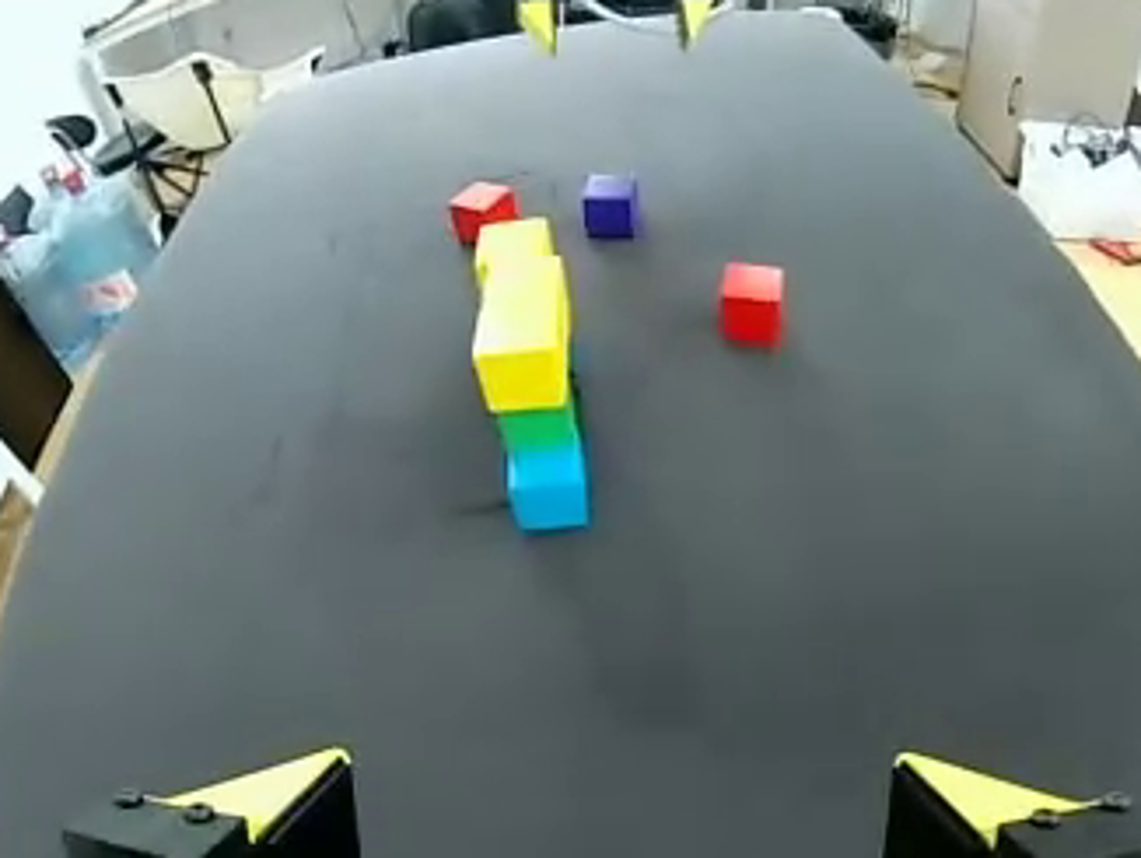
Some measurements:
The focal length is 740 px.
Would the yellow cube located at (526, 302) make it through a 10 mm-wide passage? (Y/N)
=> N
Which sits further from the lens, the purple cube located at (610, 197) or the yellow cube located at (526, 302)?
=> The purple cube is the farther one.
